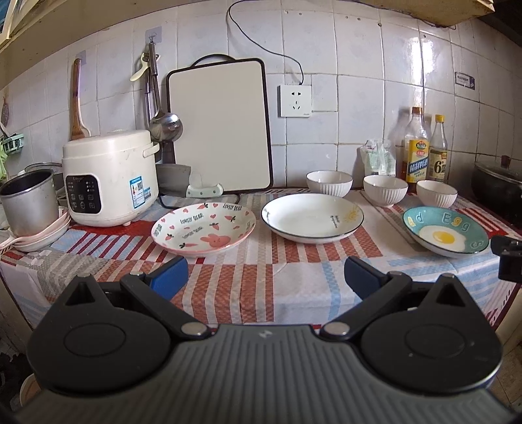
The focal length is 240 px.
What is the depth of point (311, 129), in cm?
66.3
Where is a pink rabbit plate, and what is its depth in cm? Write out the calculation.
Location: (198, 230)
Opposite edges: (153, 240), (255, 217)
Apparent size = √((255 - 153)² + (240 - 217)²) = 105 px
Actual size ≈ 19.6 cm
Distance from the camera = focal length × actual size / apparent size = 240 × 19.6 / 105 = 44.8 cm
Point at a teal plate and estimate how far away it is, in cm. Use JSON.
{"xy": [448, 233], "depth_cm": 39.5}
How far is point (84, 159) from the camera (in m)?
0.409
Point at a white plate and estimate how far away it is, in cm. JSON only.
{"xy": [314, 218], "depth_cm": 50.5}
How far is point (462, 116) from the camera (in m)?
0.616
